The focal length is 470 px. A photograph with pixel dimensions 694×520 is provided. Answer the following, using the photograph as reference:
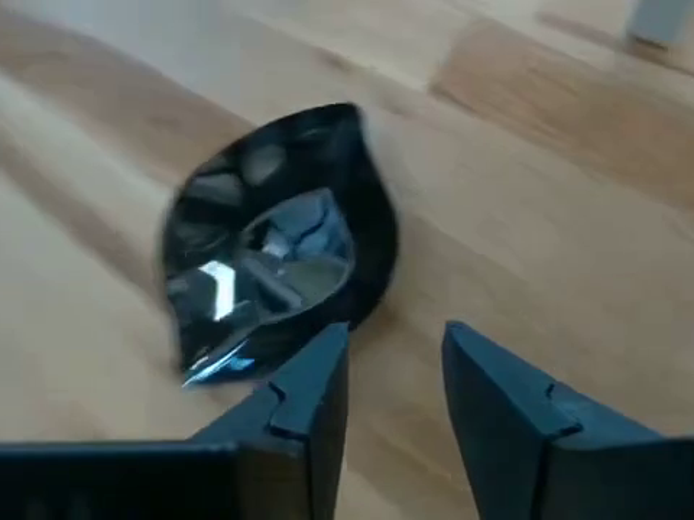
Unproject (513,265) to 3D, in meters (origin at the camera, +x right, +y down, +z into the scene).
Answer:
(0.059, 0.002, 0.164)

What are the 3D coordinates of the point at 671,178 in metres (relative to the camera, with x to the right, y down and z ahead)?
(0.110, -0.028, 0.154)

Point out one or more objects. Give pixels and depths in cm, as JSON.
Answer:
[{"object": "plate", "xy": [275, 246], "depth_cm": 16.8}]

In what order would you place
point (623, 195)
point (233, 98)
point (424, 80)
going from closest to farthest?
point (623, 195) < point (424, 80) < point (233, 98)

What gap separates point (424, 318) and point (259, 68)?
0.137 meters

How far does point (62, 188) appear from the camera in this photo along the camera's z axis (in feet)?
0.775

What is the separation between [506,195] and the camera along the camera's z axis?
0.557ft

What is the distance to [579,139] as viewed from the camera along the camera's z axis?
166 mm

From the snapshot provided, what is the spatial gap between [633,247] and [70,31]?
0.978 ft

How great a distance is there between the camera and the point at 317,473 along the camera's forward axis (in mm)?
64

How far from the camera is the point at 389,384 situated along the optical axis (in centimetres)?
16.8

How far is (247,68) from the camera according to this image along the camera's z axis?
0.712 ft

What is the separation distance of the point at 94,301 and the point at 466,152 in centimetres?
17.6

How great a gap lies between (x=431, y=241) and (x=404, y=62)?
0.256 feet

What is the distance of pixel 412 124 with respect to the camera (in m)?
0.186

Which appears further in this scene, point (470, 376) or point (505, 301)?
point (505, 301)

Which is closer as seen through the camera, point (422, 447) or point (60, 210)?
point (422, 447)

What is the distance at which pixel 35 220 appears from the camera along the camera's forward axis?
0.237 meters
